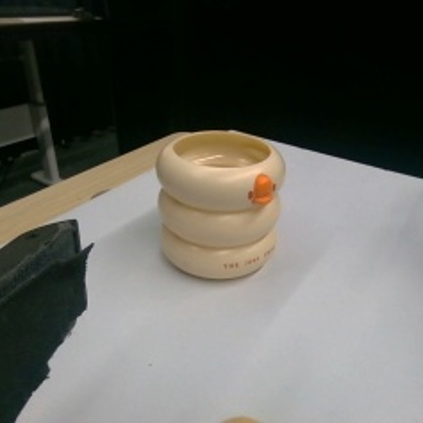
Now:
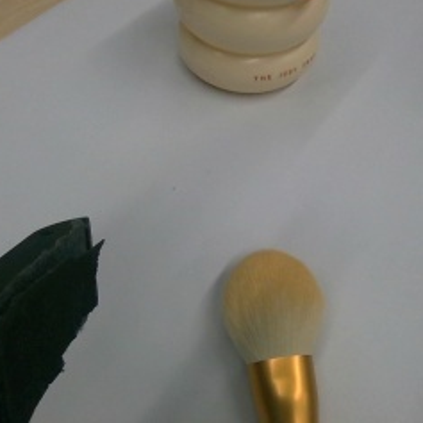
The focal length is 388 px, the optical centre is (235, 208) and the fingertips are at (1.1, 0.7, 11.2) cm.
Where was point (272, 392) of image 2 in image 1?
out of view
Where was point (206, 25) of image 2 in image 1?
[183, 226]
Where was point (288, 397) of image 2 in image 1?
out of view
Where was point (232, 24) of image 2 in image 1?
[205, 224]
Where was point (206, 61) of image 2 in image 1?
[183, 254]
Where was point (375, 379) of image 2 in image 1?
out of view
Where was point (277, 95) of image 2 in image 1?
[246, 280]
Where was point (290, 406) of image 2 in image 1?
out of view
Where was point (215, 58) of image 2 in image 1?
[191, 251]
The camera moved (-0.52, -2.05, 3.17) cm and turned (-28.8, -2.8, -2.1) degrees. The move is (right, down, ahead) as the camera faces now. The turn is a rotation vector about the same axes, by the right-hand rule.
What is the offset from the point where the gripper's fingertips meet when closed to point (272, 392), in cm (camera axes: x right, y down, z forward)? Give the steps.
Same point in image 1: out of view, so can't triangulate
Depth: about 15.9 cm
Right of the camera = (x - centre x) * depth / focal length = (272 - 235) * 15.9 / 388 = 1.5 cm
Down from the camera = (y - centre y) * depth / focal length = (392 - 208) * 15.9 / 388 = 7.5 cm
From the fingertips = (right, down, depth) - fingertips = (1.5, 7.5, 15.9) - (1.1, 0.7, 11.2) = (0.4, 6.8, 4.7) cm
Between the fingers? no
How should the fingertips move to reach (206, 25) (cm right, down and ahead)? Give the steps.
Same point in image 1: (183, 226)
Lens distortion: small
Without the rotation = (183, 226) rotated by (28.8, 2.8, 2.1) degrees = (201, 16)
Shift in y = 16 - 25 = -9 px, too small to triangulate
Depth: about 23.4 cm
Right of the camera = (x - centre x) * depth / focal length = (206 - 235) * 23.4 / 388 = -1.7 cm
Down from the camera = (y - centre y) * depth / focal length = (25 - 208) * 23.4 / 388 = -11.0 cm
From the fingertips = (right, down, depth) - fingertips = (-1.7, -11.0, 23.4) - (1.1, 0.7, 11.2) = (-2.8, -11.7, 12.2) cm
Between the fingers? no
